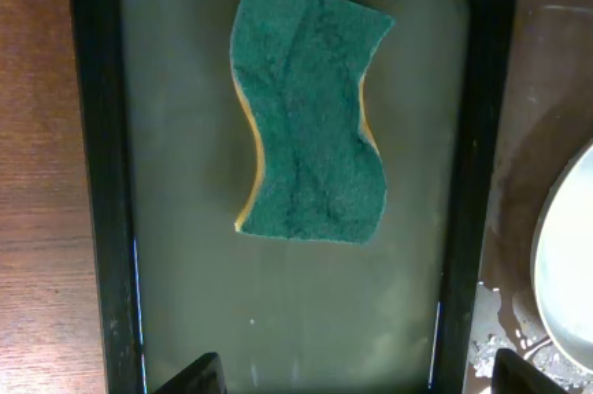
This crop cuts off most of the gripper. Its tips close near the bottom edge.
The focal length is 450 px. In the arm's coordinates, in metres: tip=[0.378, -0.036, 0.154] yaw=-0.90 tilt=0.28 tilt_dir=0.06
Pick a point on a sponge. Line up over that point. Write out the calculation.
Sponge: at (307, 34)
Going straight down, the gripper lands at: (316, 225)
Gap right in the picture ≈ -0.003 m
Gap up in the picture ≈ 0.089 m
Picture right, in the arm's axes = (cos(yaw), sin(yaw)) = (cos(-0.90), sin(-0.90)) = (0.622, -0.783)
Picture up, in the arm's axes = (-sin(yaw), cos(yaw)) = (0.783, 0.622)
Move = gap right × picture right + gap up × picture up = -0.003 × (0.622, -0.783) + 0.089 × (0.783, 0.622) = (0.068, 0.058) m
Goal = tip + move = (0.378, -0.036) + (0.068, 0.058) = (0.446, 0.022) m
Distance to move = √(0.068² + 0.058²) = 0.089 m
Already lined up (within 0.02 m)? 0.089 ≥ 0.02, so no
